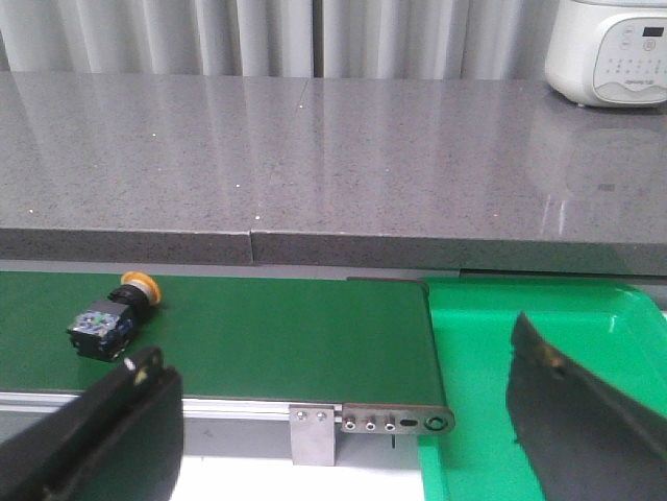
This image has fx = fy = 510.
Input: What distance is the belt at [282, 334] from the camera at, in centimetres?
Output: 43.9
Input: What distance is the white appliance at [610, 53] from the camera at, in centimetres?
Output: 81.0
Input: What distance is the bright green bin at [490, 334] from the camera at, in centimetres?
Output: 53.8
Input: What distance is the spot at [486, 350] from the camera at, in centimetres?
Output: 51.9
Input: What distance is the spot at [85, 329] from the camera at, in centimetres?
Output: 40.7
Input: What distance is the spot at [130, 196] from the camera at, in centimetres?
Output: 60.3
